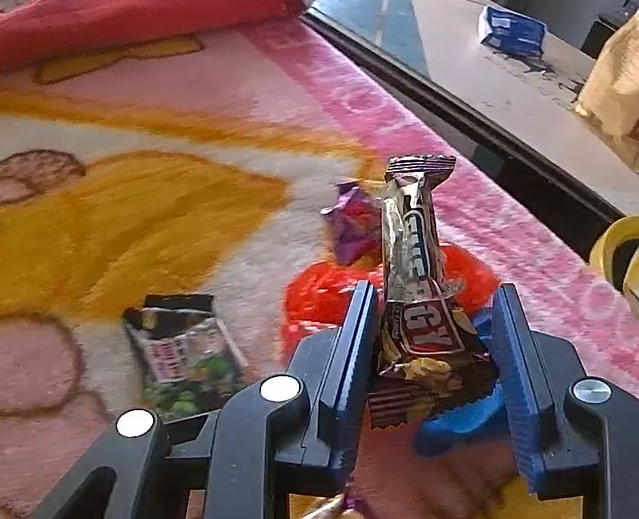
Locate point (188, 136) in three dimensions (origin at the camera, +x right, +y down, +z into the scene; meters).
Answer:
(-0.095, -0.083, 0.328)

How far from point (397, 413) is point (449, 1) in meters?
1.266

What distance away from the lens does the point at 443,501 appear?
0.644ft

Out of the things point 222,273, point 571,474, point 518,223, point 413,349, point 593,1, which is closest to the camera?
point 571,474

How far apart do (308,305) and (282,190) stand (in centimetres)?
11.9

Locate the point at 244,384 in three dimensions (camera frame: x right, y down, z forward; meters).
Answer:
(-0.034, 0.055, 0.207)

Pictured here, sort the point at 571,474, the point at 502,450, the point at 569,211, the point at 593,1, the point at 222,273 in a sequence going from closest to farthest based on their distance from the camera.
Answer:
the point at 571,474, the point at 502,450, the point at 222,273, the point at 569,211, the point at 593,1

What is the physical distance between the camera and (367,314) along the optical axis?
4.35 inches

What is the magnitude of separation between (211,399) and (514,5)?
240.2 centimetres

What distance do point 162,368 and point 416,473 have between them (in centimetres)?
11.9

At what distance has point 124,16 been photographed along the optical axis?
36.8 centimetres

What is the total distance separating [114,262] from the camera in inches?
9.79

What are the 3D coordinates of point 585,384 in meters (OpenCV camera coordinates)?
(0.047, 0.025, 0.078)

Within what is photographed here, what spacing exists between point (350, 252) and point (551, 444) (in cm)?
19.6

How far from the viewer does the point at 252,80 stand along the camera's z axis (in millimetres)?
393

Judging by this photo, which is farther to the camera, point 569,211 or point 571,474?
point 569,211

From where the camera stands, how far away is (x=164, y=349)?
0.208m

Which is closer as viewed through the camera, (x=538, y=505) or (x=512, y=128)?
(x=538, y=505)

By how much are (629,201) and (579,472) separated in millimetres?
733

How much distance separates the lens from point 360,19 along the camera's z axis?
0.902m

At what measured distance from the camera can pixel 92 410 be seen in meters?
0.195

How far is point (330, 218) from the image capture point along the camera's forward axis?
303 mm
